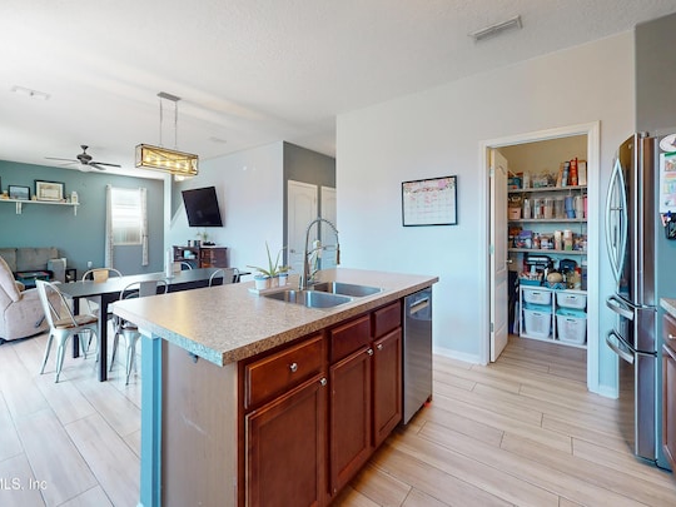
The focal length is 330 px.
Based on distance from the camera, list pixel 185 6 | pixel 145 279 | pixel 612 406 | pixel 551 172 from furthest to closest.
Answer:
pixel 551 172 > pixel 145 279 > pixel 612 406 > pixel 185 6

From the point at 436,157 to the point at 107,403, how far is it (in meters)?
3.46

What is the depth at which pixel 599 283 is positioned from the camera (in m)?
2.60

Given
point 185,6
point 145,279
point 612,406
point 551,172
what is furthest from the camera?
point 551,172

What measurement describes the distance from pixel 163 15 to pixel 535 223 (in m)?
4.25

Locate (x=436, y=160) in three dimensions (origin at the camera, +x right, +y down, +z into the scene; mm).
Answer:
(949, -908, 3274)

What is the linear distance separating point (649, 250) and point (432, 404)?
1537mm

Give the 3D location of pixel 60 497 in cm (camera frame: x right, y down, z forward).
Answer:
(-129, 113, 143)

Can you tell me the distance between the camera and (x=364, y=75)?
3.00 metres

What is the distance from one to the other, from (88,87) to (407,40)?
2.98 meters

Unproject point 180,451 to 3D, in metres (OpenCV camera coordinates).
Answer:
(-0.59, 0.74, 1.18)

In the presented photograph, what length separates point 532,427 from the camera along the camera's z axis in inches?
83.7

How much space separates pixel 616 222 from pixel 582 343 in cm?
212

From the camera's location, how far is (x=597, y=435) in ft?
6.77

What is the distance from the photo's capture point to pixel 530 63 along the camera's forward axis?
2.82 metres

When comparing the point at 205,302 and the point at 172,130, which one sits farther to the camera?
the point at 172,130

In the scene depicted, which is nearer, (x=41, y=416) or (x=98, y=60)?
(x=41, y=416)

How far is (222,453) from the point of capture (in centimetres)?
103

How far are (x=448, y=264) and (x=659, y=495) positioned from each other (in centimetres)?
196

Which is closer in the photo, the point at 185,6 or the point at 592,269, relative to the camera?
the point at 185,6

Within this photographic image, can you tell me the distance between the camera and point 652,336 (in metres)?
1.75

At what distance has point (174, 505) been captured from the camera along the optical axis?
1.22 meters

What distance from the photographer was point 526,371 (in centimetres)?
296
